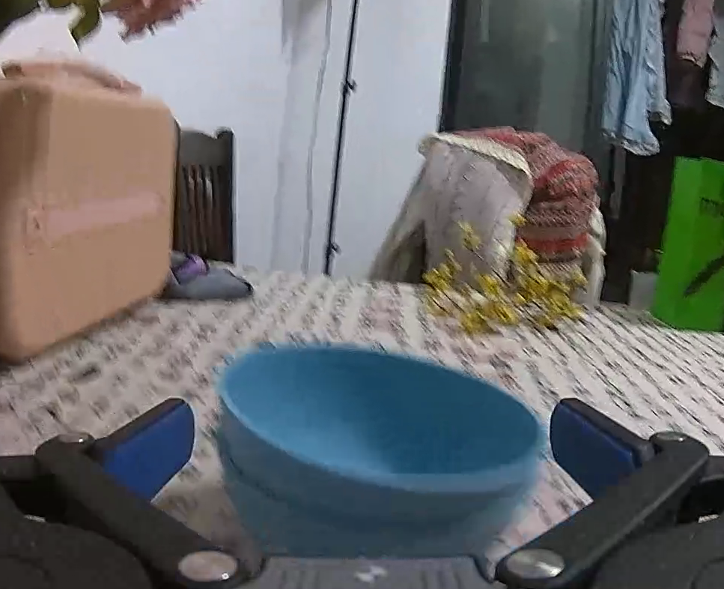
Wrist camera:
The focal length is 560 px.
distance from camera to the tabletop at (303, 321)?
around 66.6 cm
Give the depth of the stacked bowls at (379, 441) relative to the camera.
around 32.4 cm
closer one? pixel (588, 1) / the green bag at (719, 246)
the green bag at (719, 246)
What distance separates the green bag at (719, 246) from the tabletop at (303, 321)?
around 65.1 cm
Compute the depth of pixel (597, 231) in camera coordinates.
around 139.4 cm
